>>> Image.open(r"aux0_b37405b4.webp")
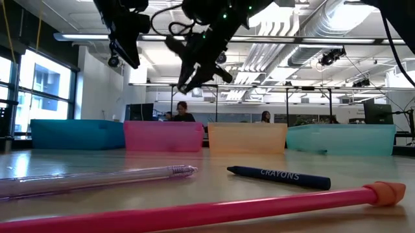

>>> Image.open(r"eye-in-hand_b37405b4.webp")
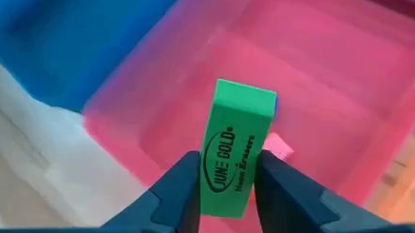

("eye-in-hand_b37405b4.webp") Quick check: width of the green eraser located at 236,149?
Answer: About 1.7 centimetres.
